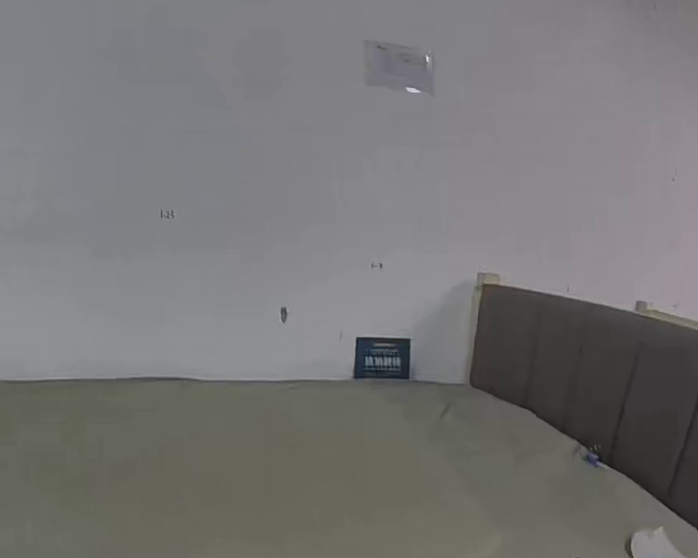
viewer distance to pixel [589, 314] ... 33 in
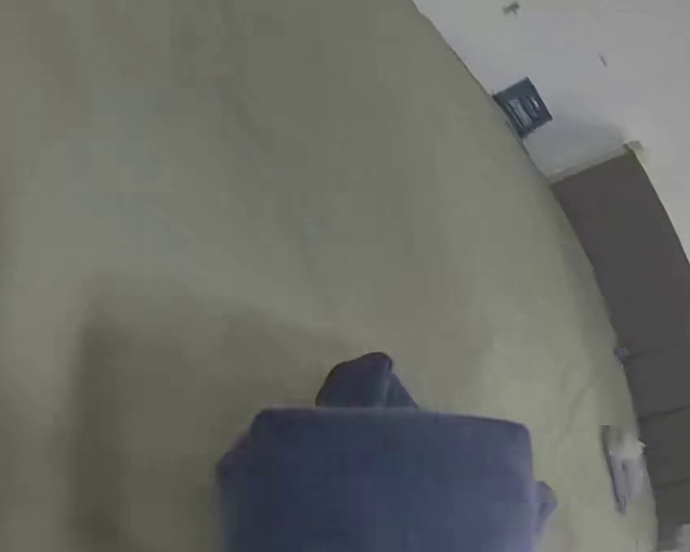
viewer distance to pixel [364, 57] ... 17 in
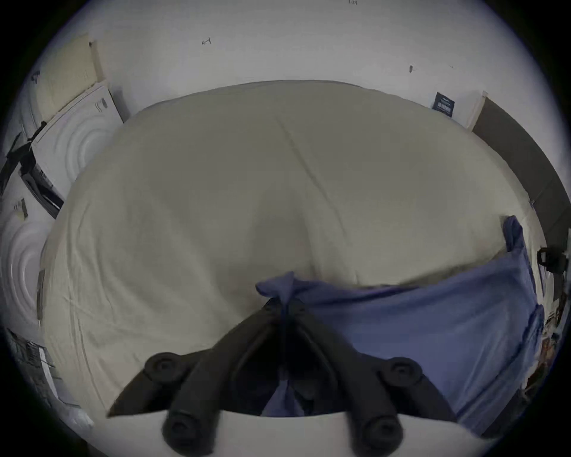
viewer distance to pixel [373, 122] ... 11 in
